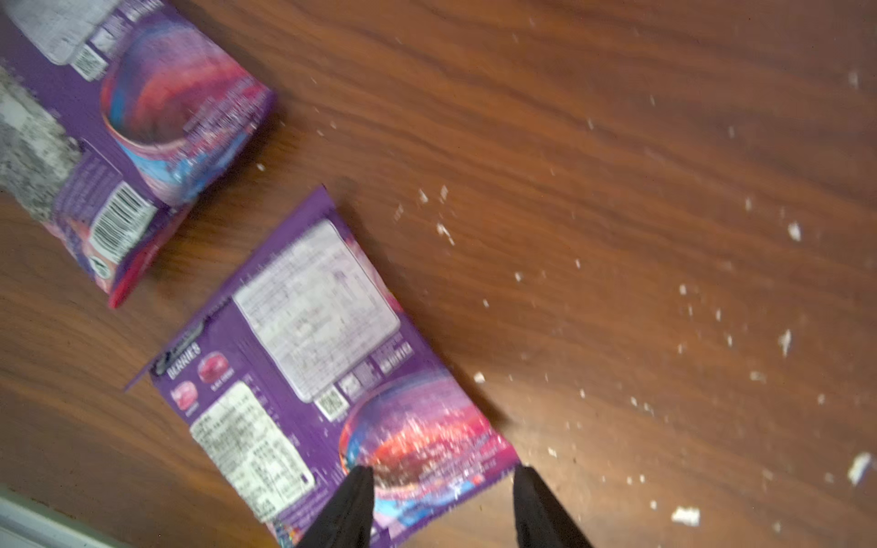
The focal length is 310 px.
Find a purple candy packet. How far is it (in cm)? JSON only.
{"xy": [306, 383], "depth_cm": 14.2}
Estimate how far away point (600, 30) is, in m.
0.146
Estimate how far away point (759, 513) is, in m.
0.154
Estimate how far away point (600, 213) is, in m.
0.151
